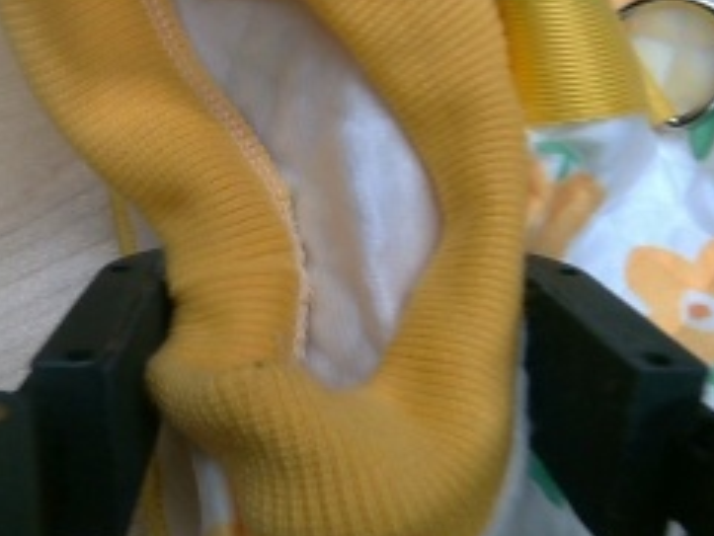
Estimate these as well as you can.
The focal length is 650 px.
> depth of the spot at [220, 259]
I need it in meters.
0.08 meters
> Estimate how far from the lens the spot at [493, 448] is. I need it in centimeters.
8 centimeters
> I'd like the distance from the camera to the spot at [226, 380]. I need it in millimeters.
71 millimeters
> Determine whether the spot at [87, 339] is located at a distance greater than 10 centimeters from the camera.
No
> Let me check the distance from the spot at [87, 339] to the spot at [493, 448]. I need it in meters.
0.05 meters
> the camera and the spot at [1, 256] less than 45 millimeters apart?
No
